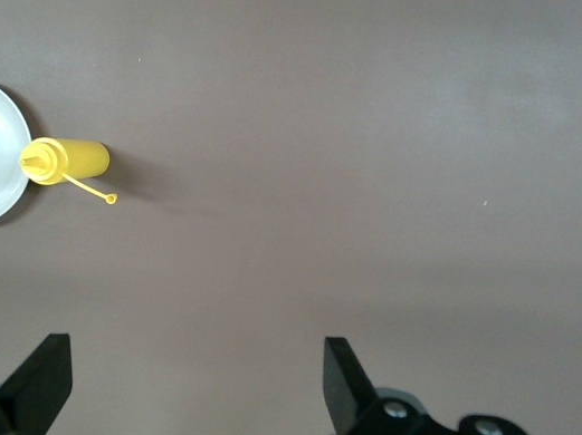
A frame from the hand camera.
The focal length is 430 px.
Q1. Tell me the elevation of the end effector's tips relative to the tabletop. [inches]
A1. The tips are 16.0 inches up.

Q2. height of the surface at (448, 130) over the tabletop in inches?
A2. Its height is 0.0 inches.

